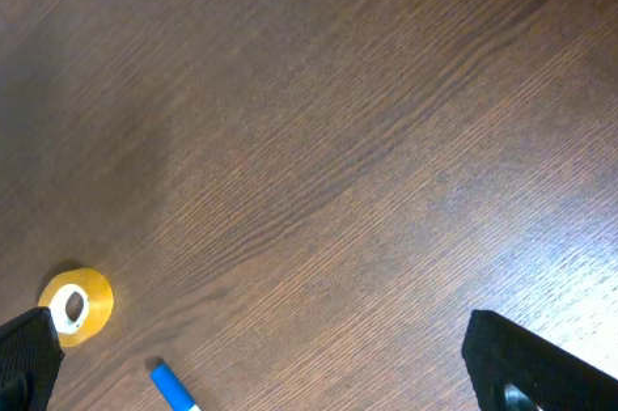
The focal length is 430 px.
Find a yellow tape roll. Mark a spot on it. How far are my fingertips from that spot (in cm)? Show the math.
Where the fingertips would meet: pixel (263, 329), depth: about 9.5 cm
Yellow tape roll: pixel (83, 280), depth: about 32.1 cm
Forward = object depth - fingertip depth = 32.1 - 9.5 = 22.6 cm
Right of the fingertips: about -13.7 cm
Down from the fingertips: about 4.6 cm
Distance = sqrt(forward^2 + right^2 + down^2) = sqrt(22.6^2 + (-13.7)^2 + 4.6^2) = 26.8 cm
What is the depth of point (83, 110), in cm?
34.7
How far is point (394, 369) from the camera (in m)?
0.29
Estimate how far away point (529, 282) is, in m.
0.28
